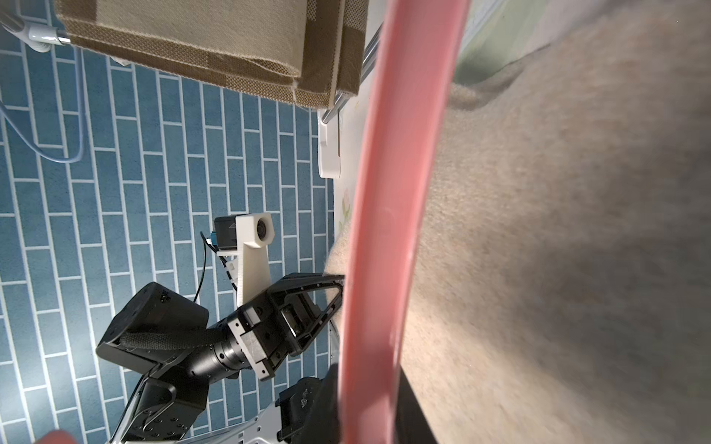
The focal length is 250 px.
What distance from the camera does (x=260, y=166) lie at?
0.636 meters

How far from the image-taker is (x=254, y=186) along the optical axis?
63.6 cm

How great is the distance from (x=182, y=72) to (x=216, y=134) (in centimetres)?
43.0

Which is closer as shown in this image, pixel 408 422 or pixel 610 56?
pixel 408 422

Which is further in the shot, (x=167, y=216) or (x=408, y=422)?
(x=167, y=216)

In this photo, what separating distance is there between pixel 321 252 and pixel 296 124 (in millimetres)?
332

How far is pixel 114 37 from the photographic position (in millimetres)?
190

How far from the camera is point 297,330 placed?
0.230 metres

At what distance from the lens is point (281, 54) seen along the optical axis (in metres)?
0.209

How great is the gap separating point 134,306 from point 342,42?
1.043 feet

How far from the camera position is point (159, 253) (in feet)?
1.896

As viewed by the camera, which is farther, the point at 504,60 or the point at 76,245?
the point at 76,245

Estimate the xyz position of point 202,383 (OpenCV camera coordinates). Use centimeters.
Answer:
(-17.2, 15.7, 27.3)

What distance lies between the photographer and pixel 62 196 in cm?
50.0

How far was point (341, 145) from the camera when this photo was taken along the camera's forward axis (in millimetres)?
549

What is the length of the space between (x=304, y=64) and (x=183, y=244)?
1.776 ft

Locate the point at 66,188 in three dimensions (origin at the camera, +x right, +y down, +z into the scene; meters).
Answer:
(-0.587, -0.078, 0.501)
